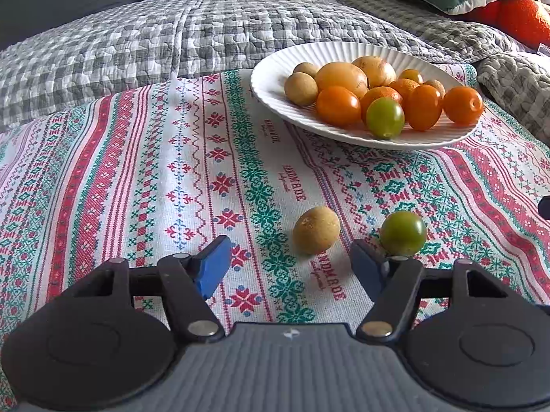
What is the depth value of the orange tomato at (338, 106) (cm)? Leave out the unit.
21.6
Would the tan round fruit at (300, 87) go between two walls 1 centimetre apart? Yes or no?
no
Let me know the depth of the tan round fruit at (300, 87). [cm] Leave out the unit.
22.9
